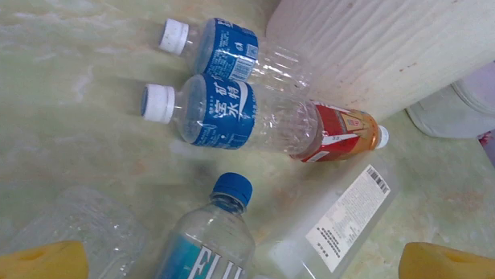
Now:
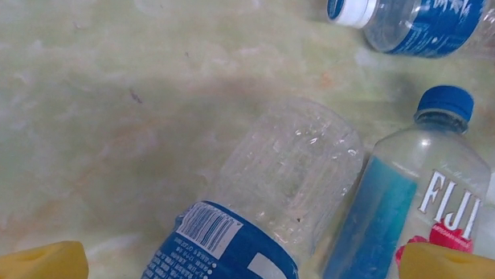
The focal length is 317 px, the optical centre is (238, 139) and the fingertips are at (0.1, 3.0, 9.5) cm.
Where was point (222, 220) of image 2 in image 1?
out of view
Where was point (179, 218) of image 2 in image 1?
out of view
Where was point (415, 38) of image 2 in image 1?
[207, 134]
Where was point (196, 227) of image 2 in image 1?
out of view
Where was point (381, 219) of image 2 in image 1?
out of view
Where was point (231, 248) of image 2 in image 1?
out of view
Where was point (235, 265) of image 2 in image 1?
out of view
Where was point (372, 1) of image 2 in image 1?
[170, 104]
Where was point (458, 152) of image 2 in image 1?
[227, 229]
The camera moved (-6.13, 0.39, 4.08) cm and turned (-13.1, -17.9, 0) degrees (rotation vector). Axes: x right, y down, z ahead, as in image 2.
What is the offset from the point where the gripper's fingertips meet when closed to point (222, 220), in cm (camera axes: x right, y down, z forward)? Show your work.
Match in image 1: out of view, so can't triangulate
Estimated depth ≈ 13.3 cm
Right of the camera = (x - centre x) × depth / focal length = (222 - 238) × 13.3 / 317 = -0.7 cm
Down from the camera = (y - centre y) × depth / focal length = (220 - 139) × 13.3 / 317 = 3.4 cm
Offset = (right, down, depth) - fingertips = (-0.7, 3.4, 13.3) - (0.1, 3.0, 9.5) = (-0.8, 0.4, 3.8) cm
If I closed now, would that point be between the fingertips? no
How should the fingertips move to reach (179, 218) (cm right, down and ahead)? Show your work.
Match in image 1: out of view, so can't triangulate
Estimated depth ≈ 15.3 cm
Right of the camera = (x - centre x) × depth / focal length = (179 - 238) × 15.3 / 317 = -2.8 cm
Down from the camera = (y - centre y) × depth / focal length = (218 - 139) × 15.3 / 317 = 3.8 cm
Offset = (right, down, depth) - fingertips = (-2.8, 3.8, 15.3) - (0.1, 3.0, 9.5) = (-2.9, 0.8, 5.8) cm
If I closed now, would that point be between the fingertips? no
